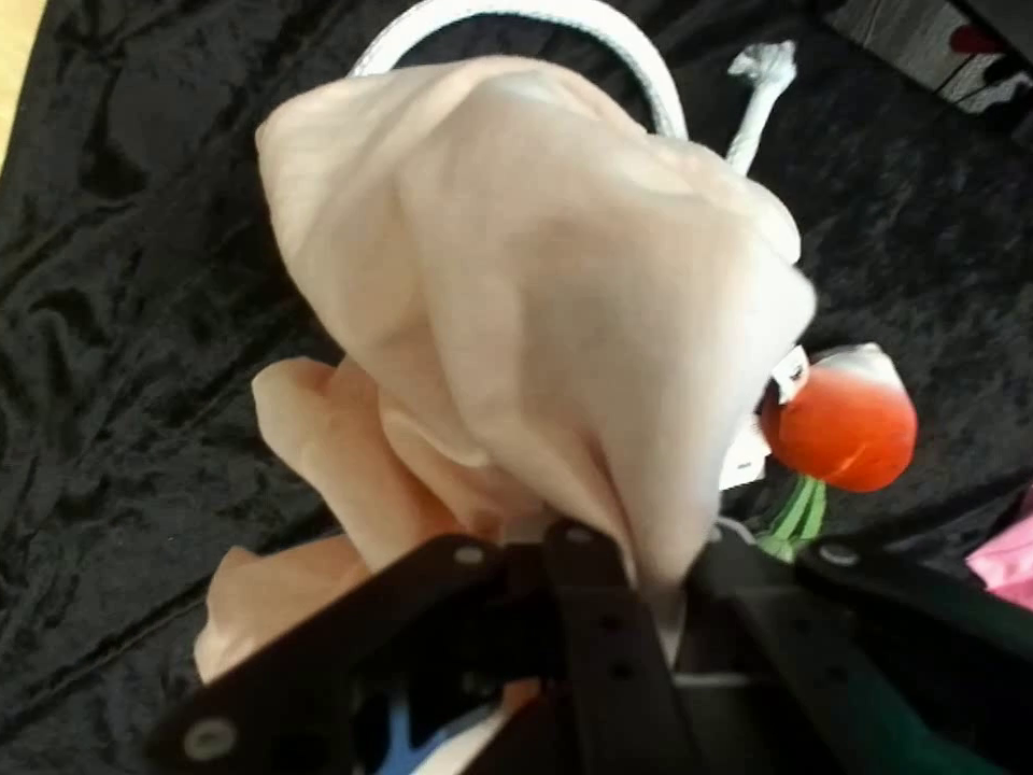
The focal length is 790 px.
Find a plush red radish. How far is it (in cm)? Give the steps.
Location: (842, 432)
Edge pixels: (811, 366), (873, 490)
Size in pixels = √((873 − 811)² + (490 − 366)²) = 139 px
True size ≈ 7.6 cm
Distance = focal length × true size / size in pixels = 790 × 7.6 / 139 = 43.2 cm
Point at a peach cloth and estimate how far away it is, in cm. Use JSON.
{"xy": [540, 256], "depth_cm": 14.3}
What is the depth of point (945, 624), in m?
0.105
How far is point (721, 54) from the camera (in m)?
0.390
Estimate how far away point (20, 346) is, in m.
0.385
